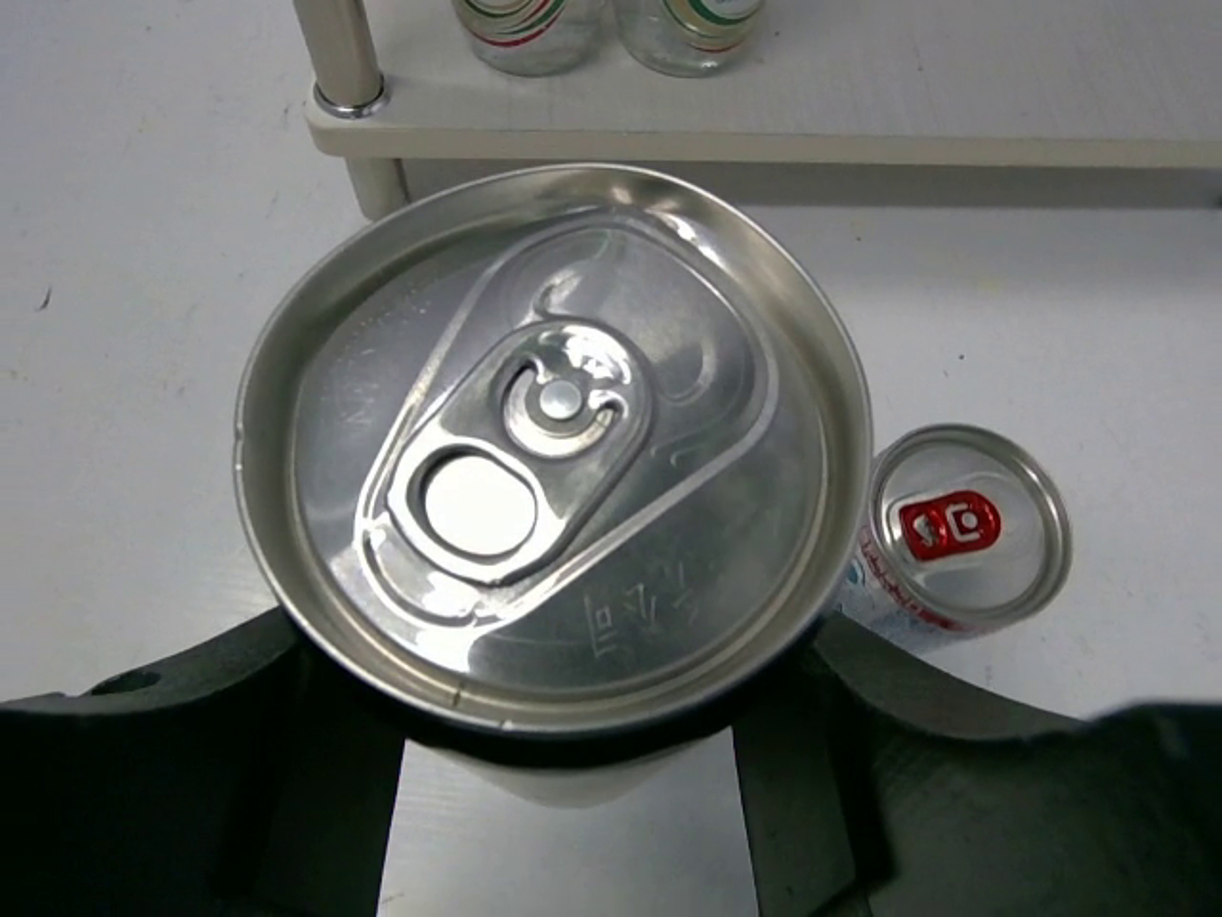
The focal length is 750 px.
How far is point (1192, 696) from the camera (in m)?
0.303
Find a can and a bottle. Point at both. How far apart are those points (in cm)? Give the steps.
Can: pixel (965, 545), depth ≈ 17.7 cm
Bottle: pixel (520, 37), depth ≈ 29.0 cm
Gap in the image plane ≈ 22.1 cm
Depth gap = 29.0 − 17.7 = 11.3 cm
Total distance = √(gap in the image plane² + depth gap²) = √(22.1² + 11.3²) = 24.8 cm
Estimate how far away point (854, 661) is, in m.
0.096
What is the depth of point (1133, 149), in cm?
33.0
